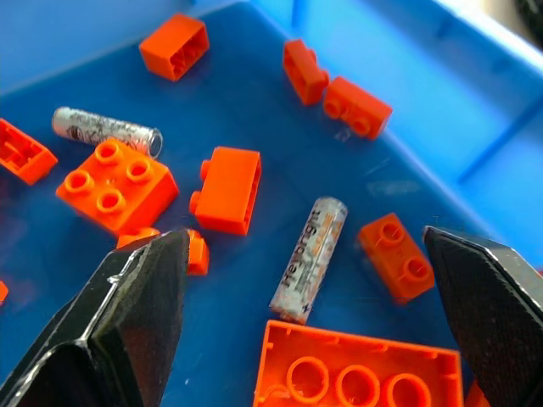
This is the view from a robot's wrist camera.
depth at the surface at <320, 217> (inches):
5.1
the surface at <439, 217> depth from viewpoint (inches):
5.6
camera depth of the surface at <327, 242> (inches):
5.0
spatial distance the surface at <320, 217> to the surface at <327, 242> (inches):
0.4
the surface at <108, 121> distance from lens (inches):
5.6
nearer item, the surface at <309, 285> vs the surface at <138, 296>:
surface at <138, 296>
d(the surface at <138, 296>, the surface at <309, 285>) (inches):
2.7
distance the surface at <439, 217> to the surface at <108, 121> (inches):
5.8
